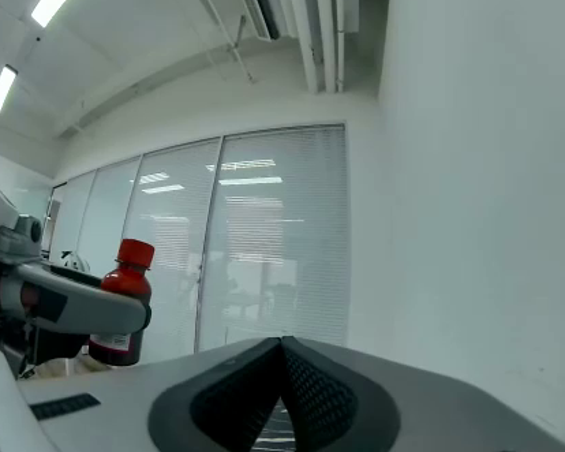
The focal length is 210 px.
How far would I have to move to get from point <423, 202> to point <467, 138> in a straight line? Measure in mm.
~374 mm
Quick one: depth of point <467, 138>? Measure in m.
About 0.433 m from the camera.
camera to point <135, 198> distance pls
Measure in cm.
It's 192.9 cm away.
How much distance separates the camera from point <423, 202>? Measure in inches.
Maybe 30.2 in.
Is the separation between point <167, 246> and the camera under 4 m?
yes
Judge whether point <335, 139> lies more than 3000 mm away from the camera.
no
